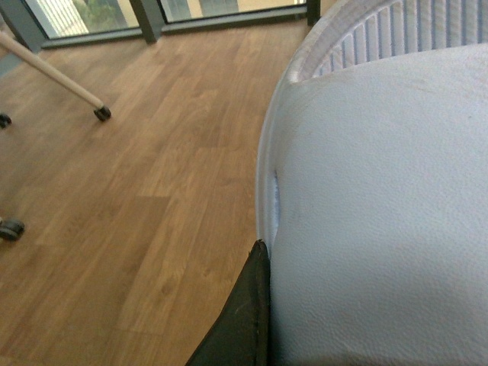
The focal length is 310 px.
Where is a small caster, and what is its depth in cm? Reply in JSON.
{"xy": [12, 228], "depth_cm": 78.8}
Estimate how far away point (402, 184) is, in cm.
6.7
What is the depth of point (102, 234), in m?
0.736
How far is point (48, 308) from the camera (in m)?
0.628
